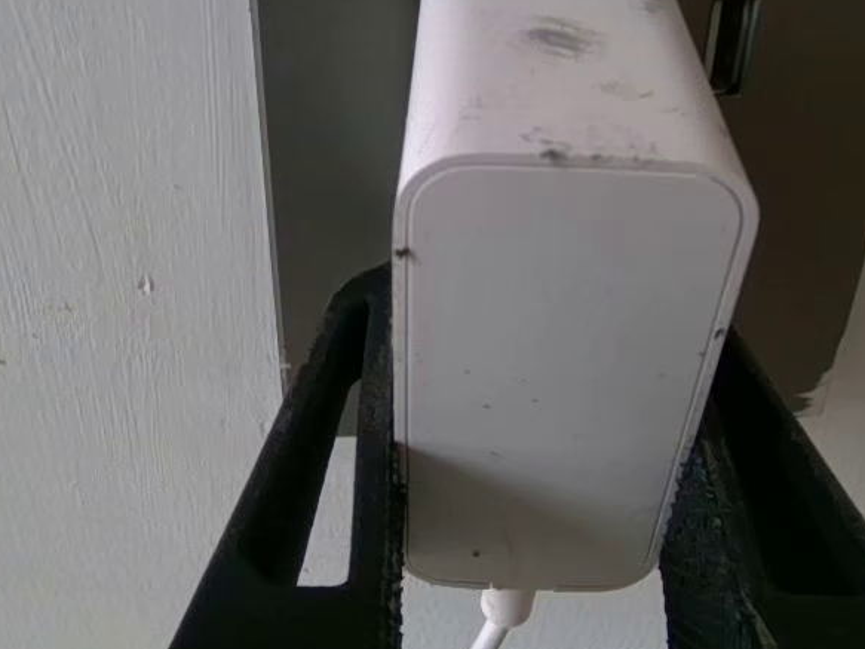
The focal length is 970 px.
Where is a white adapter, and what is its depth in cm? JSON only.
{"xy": [576, 210], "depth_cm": 8.2}
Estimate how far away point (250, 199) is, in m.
0.14
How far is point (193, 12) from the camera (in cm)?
12.8
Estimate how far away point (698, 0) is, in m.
0.12
